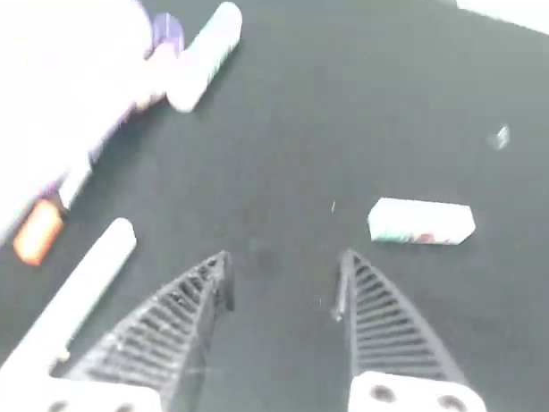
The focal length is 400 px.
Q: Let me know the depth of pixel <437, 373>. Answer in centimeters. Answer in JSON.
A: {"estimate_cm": 8.2}
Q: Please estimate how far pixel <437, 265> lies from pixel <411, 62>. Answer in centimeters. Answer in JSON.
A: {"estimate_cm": 18.7}
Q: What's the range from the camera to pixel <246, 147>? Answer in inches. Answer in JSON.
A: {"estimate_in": 10.5}
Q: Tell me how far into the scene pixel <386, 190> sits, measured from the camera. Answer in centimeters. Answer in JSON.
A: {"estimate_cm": 26.3}
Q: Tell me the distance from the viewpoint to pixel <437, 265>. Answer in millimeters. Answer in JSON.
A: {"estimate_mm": 239}
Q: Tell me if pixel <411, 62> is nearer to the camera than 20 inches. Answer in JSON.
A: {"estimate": true}
